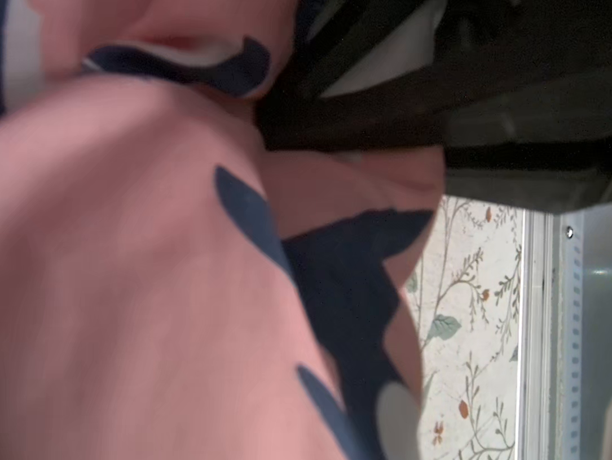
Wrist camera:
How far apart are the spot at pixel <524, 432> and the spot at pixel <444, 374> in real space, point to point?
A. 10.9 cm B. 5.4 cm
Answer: A.
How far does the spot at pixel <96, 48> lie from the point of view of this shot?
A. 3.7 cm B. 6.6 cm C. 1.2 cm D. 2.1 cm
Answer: B.
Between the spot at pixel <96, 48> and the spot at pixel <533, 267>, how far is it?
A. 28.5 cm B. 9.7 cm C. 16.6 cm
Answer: A.
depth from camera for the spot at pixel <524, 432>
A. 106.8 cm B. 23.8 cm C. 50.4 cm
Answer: B.
